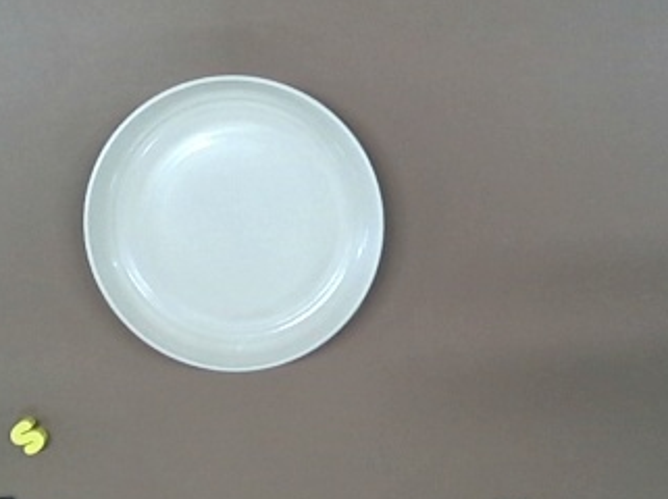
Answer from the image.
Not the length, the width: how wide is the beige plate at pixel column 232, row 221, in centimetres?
19.9 cm
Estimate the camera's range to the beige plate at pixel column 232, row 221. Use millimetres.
552 mm
